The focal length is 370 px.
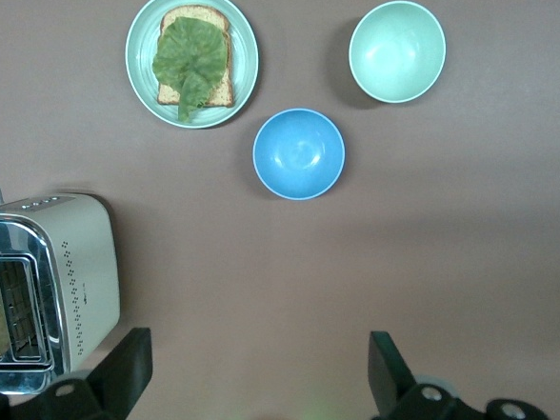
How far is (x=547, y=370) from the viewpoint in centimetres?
66.9

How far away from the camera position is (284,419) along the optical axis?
703mm

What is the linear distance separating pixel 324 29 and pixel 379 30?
0.082 metres

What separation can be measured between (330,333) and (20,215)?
510 mm

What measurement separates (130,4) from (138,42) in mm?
61

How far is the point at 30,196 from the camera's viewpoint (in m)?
0.623

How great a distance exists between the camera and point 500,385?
0.677 m

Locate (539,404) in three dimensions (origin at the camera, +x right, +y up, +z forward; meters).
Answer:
(0.489, -0.366, 0.683)

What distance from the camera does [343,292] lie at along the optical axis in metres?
0.646

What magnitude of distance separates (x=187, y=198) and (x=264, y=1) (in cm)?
32.9

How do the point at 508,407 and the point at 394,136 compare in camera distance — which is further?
the point at 394,136

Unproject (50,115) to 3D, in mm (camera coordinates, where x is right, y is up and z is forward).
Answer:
(-369, 152, 594)

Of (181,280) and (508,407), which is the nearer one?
(508,407)

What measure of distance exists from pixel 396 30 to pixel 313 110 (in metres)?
0.165

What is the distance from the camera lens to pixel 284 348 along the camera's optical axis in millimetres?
671

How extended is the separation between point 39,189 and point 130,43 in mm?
289

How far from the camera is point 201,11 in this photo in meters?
0.536

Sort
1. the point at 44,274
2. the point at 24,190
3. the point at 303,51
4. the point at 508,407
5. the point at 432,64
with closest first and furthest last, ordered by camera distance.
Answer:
the point at 508,407 → the point at 44,274 → the point at 432,64 → the point at 303,51 → the point at 24,190

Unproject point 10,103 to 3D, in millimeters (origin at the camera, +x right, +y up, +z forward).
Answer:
(-432, 171, 591)

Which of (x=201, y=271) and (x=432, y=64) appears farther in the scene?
(x=201, y=271)

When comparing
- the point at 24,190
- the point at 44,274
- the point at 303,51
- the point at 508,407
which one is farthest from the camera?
the point at 24,190

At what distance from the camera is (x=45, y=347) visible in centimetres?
49.0

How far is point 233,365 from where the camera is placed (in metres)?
0.681
